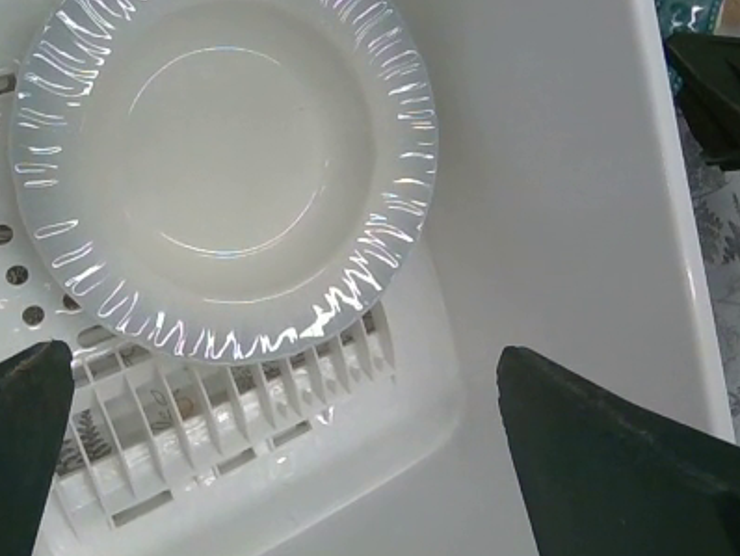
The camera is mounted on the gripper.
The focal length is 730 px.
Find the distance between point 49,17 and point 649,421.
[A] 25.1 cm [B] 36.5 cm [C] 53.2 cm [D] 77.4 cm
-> A
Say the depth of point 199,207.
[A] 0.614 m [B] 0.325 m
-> B
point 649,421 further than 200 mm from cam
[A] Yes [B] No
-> B
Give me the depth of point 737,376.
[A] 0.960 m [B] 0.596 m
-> B
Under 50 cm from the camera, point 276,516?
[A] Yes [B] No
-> A
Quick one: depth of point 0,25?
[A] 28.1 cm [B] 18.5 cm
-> A
